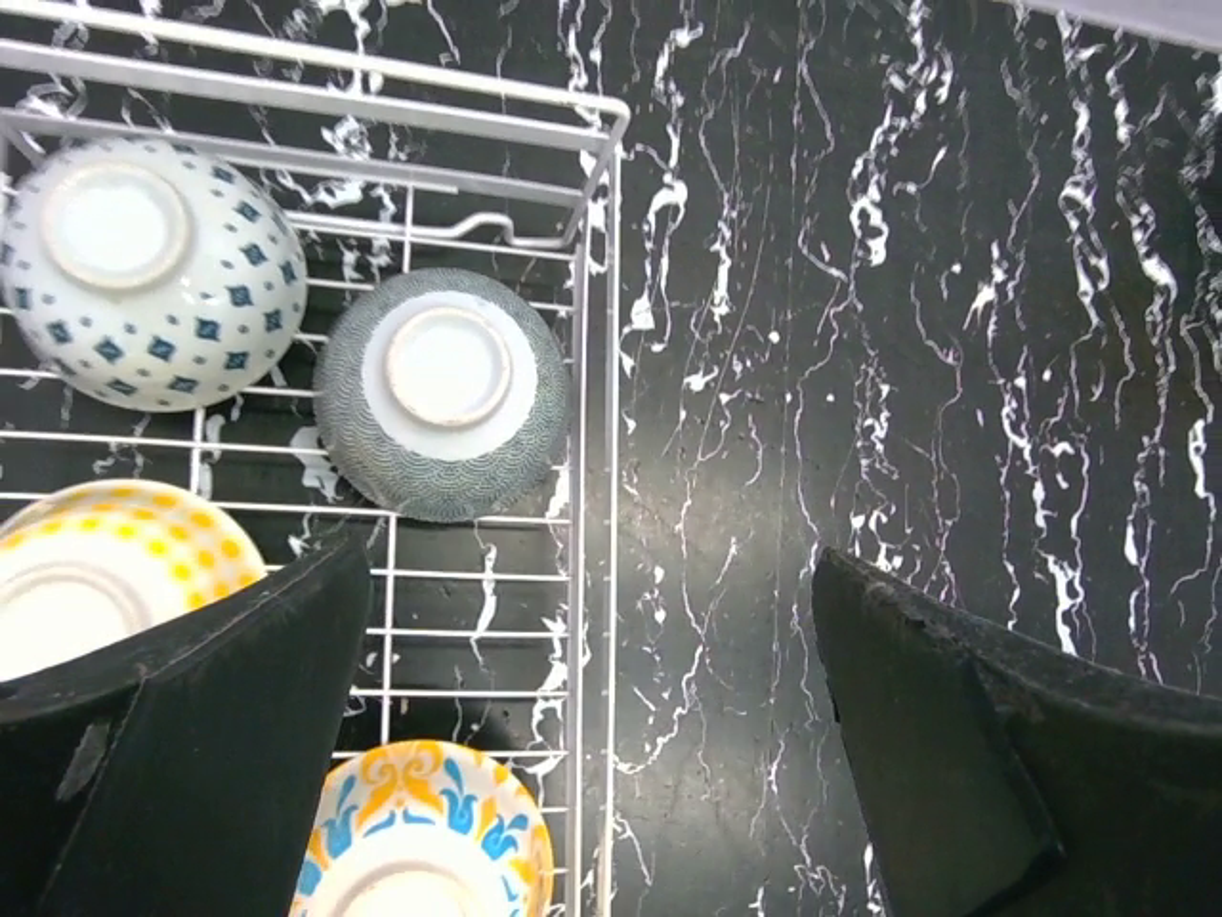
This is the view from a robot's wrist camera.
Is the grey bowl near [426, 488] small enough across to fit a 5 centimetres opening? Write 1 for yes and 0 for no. 0
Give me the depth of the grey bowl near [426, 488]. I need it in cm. 30.7 centimetres
